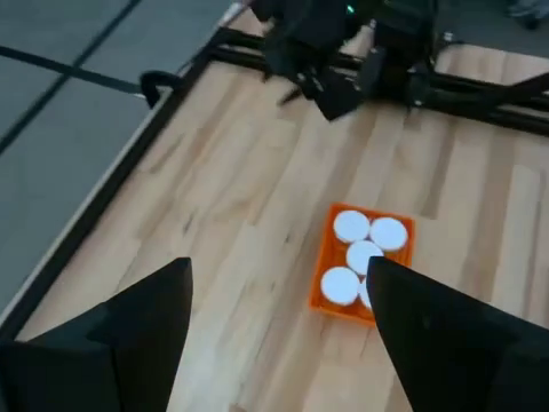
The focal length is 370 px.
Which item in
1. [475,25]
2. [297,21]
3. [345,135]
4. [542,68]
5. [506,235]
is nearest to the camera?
[297,21]

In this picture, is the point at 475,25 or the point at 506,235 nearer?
the point at 506,235

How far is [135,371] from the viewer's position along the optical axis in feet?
0.216

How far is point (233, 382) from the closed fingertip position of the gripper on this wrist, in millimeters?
410

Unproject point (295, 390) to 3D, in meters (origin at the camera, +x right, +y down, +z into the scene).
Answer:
(0.025, 0.228, 0.456)

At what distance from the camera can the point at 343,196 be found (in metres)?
0.592

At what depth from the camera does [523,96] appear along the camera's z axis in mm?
595

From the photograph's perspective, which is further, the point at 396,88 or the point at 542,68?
the point at 542,68

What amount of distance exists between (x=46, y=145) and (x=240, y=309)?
1704 mm

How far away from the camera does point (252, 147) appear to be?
25.60 inches

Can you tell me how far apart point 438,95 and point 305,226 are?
13.30 inches

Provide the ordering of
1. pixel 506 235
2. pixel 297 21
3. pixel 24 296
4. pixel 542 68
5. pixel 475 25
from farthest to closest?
1. pixel 475 25
2. pixel 542 68
3. pixel 506 235
4. pixel 24 296
5. pixel 297 21

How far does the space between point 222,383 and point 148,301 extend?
0.440 m

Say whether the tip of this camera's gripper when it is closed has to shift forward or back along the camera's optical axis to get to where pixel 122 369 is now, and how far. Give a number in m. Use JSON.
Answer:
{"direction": "back", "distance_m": 0.049}

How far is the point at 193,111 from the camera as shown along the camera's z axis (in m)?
0.700

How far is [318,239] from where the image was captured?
0.557 meters

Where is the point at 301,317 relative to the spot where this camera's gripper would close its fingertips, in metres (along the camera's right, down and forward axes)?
(0.033, 0.130, 0.391)

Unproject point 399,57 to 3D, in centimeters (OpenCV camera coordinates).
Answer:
(20.2, -24.0, 61.5)

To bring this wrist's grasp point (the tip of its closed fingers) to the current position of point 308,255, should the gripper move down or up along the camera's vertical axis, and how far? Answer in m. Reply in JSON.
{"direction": "down", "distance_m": 0.052}

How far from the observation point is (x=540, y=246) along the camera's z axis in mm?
539

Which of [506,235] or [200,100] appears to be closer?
[506,235]

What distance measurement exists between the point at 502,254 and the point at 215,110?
20.58 inches

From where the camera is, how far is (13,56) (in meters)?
2.114

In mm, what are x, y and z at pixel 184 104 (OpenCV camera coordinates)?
(-175, -196, 710)

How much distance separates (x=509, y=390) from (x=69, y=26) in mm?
2793

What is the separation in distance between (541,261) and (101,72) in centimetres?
215.5

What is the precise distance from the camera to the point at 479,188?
0.590 metres
